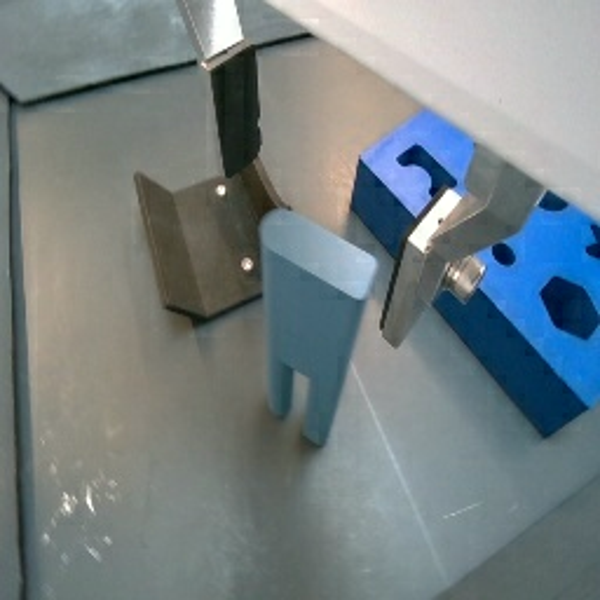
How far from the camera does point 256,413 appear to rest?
11.09 inches

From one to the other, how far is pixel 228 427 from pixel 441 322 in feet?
0.638

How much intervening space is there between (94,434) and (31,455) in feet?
0.143

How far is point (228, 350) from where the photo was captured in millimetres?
303

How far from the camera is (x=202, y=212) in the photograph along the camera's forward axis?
356mm

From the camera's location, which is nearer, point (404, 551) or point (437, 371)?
point (404, 551)

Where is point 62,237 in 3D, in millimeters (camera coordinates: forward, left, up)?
(346, 220, 44)

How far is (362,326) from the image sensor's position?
31.6 centimetres

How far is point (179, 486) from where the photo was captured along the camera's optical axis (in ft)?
0.845

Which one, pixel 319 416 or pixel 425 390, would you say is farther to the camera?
pixel 425 390

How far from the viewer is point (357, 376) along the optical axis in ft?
0.976

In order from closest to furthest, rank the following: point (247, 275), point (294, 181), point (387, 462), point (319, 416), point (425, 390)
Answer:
point (319, 416), point (387, 462), point (425, 390), point (247, 275), point (294, 181)

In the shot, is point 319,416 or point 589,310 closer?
point 319,416

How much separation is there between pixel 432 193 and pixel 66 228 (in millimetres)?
353

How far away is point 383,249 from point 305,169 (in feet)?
0.359

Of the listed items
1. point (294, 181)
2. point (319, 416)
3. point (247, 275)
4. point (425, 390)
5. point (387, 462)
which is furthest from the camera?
point (294, 181)

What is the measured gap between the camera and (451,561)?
244mm

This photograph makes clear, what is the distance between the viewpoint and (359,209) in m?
0.364

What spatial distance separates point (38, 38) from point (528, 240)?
1.754 feet

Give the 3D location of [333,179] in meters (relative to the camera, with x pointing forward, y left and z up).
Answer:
(0.393, -0.044, 0.097)

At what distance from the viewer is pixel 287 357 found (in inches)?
8.44

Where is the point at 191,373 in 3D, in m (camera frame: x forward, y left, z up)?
(0.293, 0.082, -0.045)

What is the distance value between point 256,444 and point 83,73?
1.295ft
